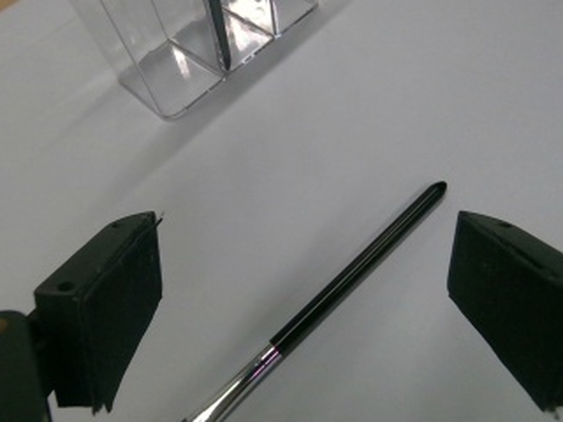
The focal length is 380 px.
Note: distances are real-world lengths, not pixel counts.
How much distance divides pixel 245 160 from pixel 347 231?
0.204ft

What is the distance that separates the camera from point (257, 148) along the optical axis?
194 millimetres

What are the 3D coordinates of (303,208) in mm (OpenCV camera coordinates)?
(10, -1, 175)

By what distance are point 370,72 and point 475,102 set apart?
0.184ft

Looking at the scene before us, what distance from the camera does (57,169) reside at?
200 mm

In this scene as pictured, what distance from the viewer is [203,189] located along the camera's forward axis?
18.5 centimetres

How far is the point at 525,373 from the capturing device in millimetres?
76

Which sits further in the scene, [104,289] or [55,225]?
[55,225]

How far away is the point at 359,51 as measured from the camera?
0.723ft

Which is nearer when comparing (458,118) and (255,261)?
(255,261)

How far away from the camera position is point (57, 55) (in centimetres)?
24.8

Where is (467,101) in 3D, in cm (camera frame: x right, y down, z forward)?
(9.4, -5.6, 19.6)

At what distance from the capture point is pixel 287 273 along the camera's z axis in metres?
0.161

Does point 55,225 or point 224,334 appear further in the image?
point 55,225

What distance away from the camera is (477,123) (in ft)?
0.618

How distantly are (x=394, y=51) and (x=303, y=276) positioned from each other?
0.142 m

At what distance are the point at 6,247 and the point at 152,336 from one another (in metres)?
0.093

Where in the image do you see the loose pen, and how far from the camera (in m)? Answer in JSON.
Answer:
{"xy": [359, 268], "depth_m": 0.156}
